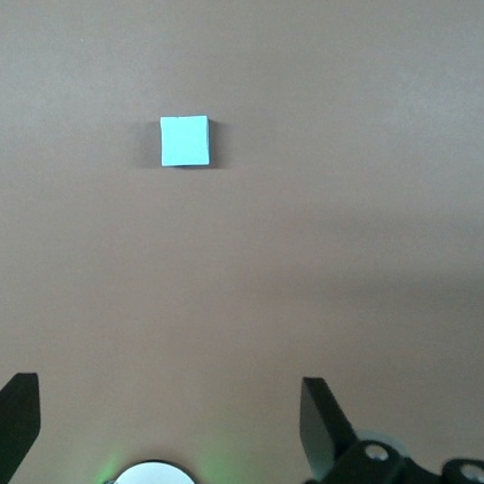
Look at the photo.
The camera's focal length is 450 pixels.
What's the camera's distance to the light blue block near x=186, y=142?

It's 56.4 cm away.

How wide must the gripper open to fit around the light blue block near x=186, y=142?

5.8 cm or so.

